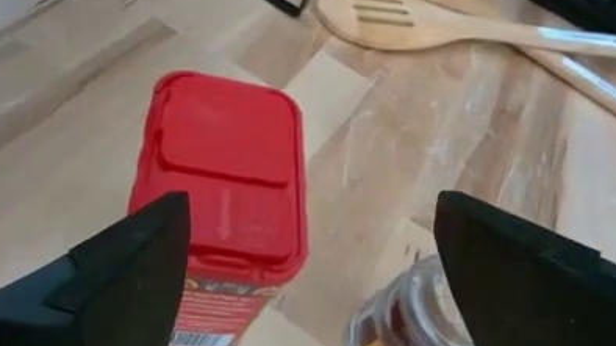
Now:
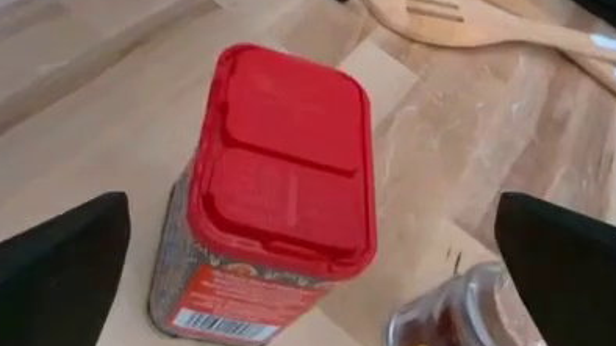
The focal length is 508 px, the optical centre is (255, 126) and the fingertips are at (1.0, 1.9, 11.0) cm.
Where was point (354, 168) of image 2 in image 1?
[286, 180]
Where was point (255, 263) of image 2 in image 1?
[194, 277]
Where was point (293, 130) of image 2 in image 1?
[226, 150]
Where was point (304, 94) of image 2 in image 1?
[237, 115]
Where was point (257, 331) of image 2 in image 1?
[214, 341]
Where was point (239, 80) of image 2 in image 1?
[173, 107]
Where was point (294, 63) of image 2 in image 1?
[227, 86]
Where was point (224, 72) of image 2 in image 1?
[159, 100]
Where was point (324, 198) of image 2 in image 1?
[257, 210]
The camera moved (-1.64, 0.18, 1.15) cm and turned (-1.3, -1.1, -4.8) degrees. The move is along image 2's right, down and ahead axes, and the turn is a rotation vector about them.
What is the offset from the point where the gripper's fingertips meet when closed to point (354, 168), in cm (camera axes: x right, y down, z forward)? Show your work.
In image 1: (286, 180)
Lens distortion: small
With the camera's turn undone = (286, 180) rotated by (1.3, 1.1, 4.8) degrees = (292, 171)
Disparity in x = 292 - 354 = -62 px
Pixels from centre = 292 - 255 = 37 px
Depth = (focal length * move right - pixels from centre * move ahead) / disparity = (508 * (-1.64) - 37 * 1.15) / (-62) = (-833.12 - 42.55) / (-62) = -875.67 / (-62) = 14.1 cm
Right of the camera = (x - centre x) * depth / focal length = (354 - 255) * 14.1 / 508 = 2.7 cm
Down from the camera = (y - centre y) * depth / focal length = (168 - 126) * 14.1 / 508 = 1.2 cm
From the fingertips = (right, down, depth) - fingertips = (2.7, 1.2, 14.1) - (1.0, 1.9, 11.0) = (1.7, -0.7, 3.1) cm
Would the fingertips close on that exact spot? no
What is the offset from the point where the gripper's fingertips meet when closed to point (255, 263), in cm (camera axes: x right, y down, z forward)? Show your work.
In image 1: (194, 277)
Lens distortion: small
With the camera's turn undone = (194, 277) rotated by (1.3, 1.1, 4.8) degrees = (192, 259)
Disparity in x = 192 - 255 = -63 px
Pixels from centre = 192 - 255 = -63 px
Depth = (focal length * move right - pixels from centre * move ahead) / disparity = (508 * (-1.64) - (-63) * 1.15) / (-63) = (-833.12 - (-72.45)) / (-63) = -760.67 / (-63) = 12.1 cm
Right of the camera = (x - centre x) * depth / focal length = (255 - 255) * 12.1 / 508 = 0.0 cm
Down from the camera = (y - centre y) * depth / focal length = (263 - 126) * 12.1 / 508 = 3.3 cm
From the fingertips = (right, down, depth) - fingertips = (0.0, 3.3, 12.1) - (1.0, 1.9, 11.0) = (-1.0, 1.4, 1.1) cm
Would the fingertips close on that exact spot? maybe
